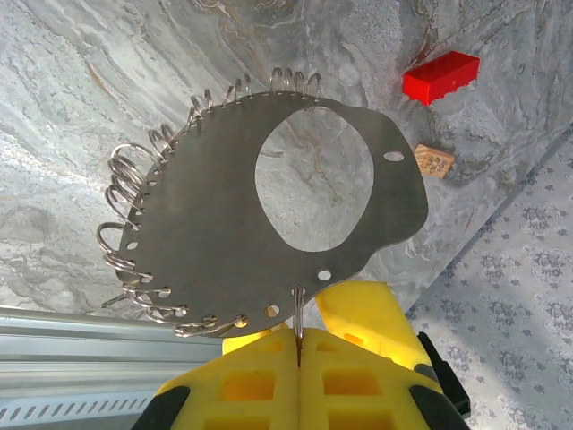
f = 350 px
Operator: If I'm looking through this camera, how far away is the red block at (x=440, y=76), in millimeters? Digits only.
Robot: 306
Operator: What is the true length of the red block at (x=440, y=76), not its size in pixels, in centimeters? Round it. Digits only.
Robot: 7
